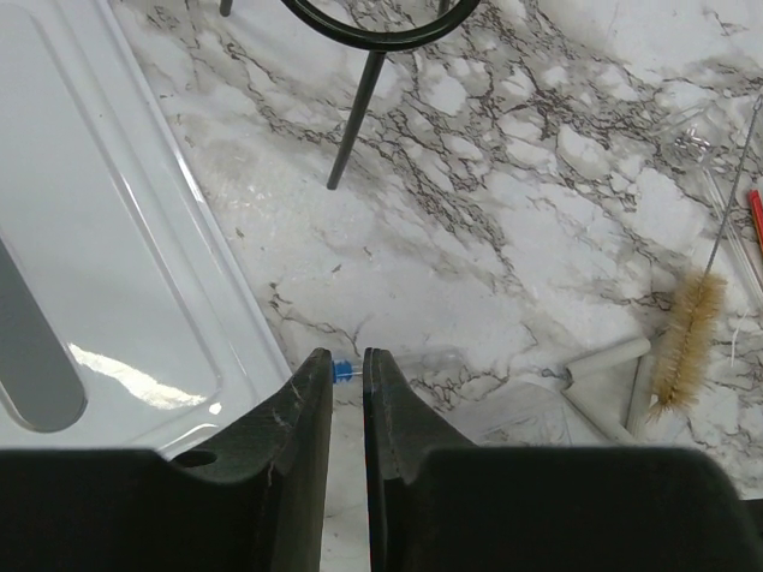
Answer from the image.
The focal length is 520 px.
fingertips—the white lid distance?
A) 46.9 centimeters
B) 22.8 centimeters
Answer: B
